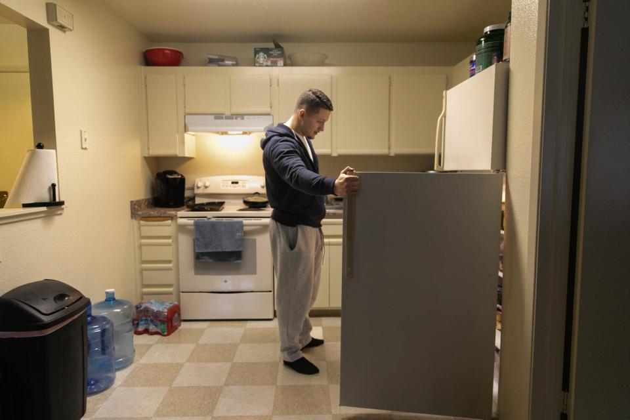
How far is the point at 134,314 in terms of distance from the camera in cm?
270

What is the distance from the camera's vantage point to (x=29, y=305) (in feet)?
4.79

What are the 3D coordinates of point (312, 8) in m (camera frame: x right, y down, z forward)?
(-0.02, -1.42, 2.65)

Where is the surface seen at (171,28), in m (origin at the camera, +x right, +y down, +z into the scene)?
(-1.15, -1.45, 3.01)

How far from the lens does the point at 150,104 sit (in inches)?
121

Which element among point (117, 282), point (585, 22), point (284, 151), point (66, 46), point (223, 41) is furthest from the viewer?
point (223, 41)

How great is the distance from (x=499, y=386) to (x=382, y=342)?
1.74 ft

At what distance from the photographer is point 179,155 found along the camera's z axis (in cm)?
312

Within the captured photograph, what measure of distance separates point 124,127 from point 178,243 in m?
0.94

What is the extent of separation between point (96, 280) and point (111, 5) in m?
1.85

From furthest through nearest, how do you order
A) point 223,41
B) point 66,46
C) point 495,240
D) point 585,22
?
point 223,41
point 66,46
point 495,240
point 585,22

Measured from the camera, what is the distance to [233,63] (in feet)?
10.4

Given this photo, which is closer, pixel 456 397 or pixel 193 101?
pixel 456 397

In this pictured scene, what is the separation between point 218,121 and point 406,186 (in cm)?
204

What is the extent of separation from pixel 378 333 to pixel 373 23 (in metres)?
2.40

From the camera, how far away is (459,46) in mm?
3365

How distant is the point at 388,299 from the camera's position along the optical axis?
5.08 feet

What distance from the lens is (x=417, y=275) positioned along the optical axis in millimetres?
1530

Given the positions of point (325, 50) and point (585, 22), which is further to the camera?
point (325, 50)

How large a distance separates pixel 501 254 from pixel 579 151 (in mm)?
615

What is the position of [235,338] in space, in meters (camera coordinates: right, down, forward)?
(-0.55, 0.88, 2.58)

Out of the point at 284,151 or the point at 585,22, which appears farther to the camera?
the point at 284,151

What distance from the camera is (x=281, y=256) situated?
201 centimetres
